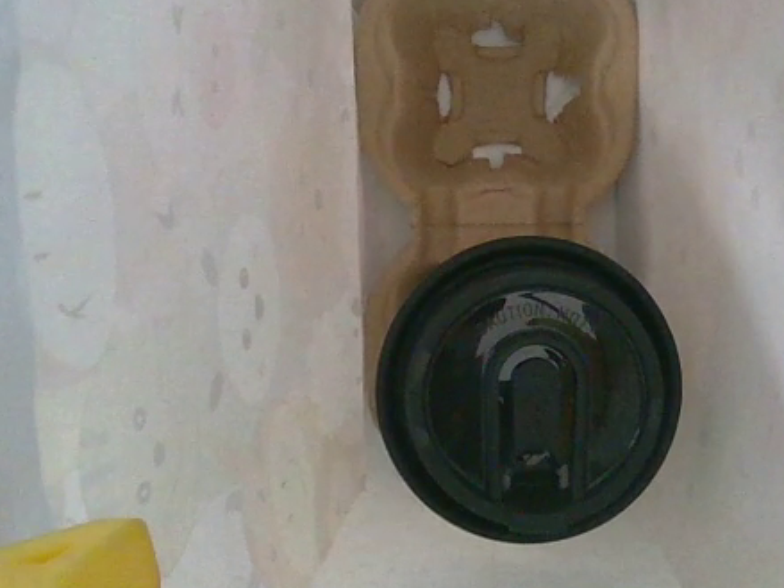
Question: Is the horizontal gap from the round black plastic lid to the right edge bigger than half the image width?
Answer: No.

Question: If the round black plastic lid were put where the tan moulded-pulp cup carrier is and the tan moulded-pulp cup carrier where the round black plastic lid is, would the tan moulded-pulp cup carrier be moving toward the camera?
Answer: Yes.

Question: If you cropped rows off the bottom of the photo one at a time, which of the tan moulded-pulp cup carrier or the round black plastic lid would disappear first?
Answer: The round black plastic lid.

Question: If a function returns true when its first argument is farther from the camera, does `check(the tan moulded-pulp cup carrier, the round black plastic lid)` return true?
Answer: Yes.

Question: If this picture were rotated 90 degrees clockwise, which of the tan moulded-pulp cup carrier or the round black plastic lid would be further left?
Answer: The round black plastic lid.

